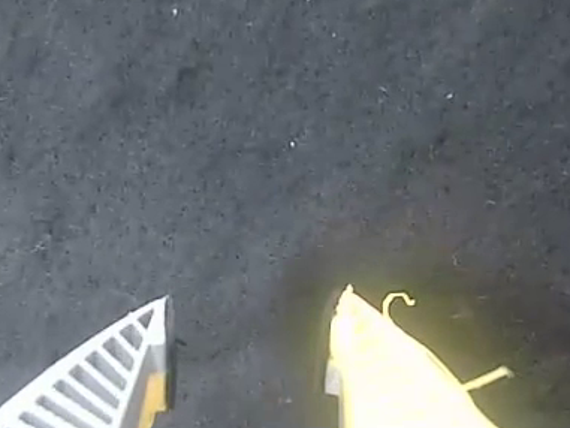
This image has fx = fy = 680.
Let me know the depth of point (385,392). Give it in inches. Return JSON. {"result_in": 3.9}
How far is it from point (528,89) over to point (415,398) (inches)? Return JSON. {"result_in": 3.0}
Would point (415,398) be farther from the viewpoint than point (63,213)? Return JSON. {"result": false}
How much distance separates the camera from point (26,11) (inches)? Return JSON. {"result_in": 6.0}
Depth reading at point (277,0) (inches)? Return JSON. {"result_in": 5.8}
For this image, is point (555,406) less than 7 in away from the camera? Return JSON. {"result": true}
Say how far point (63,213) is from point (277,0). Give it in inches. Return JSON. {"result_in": 2.7}
